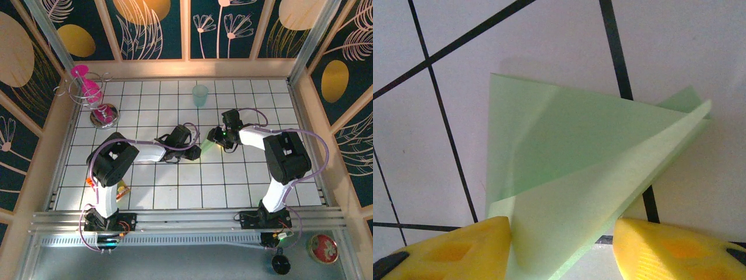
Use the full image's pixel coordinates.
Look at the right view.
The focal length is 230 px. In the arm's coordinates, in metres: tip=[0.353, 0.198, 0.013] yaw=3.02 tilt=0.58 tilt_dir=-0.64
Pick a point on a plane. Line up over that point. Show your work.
Plane: at (565, 152)
Spot straight below the gripper: (569, 222)
Offset right in the picture: about -0.002 m
Offset up in the picture: about 0.030 m
Picture right, in the arm's axes = (cos(yaw), sin(yaw)) = (cos(3.02), sin(3.02)) = (-0.993, 0.121)
Picture up, in the arm's axes = (-sin(yaw), cos(yaw)) = (-0.121, -0.993)
Move = offset right * picture right + offset up * picture up = -0.002 * (-0.993, 0.121) + 0.030 * (-0.121, -0.993) = (-0.002, -0.030) m
New position = tip + move = (0.353, 0.198) + (-0.002, -0.030) = (0.351, 0.168) m
Length of the move = sqrt((-0.002)^2 + (-0.030)^2) = 0.030 m
Lined up before moving (within 0.02 m)? 0.030 >= 0.02, so no
